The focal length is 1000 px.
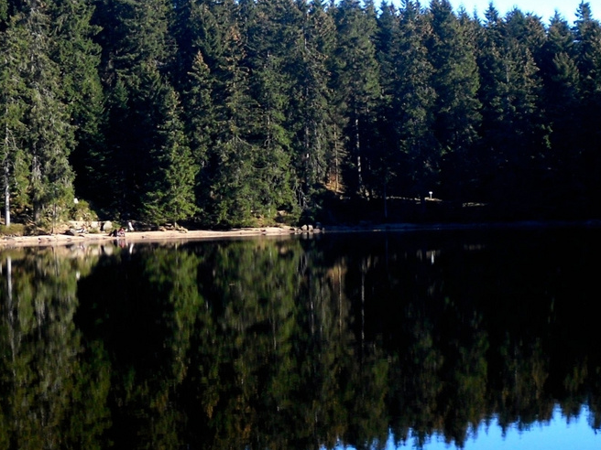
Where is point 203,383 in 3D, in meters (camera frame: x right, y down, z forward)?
(-2.09, 3.38, 21.78)

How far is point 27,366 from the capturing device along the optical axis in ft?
76.5

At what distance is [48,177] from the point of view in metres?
74.8

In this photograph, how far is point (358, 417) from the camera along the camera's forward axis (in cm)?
1931

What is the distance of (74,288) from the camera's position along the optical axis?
39.7 metres

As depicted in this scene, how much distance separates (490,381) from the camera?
22050 millimetres

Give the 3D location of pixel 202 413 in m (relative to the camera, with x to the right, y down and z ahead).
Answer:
(-1.85, 3.54, 19.20)

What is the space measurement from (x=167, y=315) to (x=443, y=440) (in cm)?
1564

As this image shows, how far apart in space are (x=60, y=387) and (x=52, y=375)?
1.28 metres

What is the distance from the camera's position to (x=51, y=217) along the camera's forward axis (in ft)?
247

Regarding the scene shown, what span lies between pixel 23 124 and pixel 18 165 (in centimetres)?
331

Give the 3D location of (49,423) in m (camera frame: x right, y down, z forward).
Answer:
(-4.52, 3.53, 18.16)

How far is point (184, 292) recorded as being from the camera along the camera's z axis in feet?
126

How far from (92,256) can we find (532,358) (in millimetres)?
38659

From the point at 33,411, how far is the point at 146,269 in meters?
29.9

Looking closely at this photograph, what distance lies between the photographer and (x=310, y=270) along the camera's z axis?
159 ft

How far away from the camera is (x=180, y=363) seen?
23.9m

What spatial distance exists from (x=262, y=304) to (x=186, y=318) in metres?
4.40
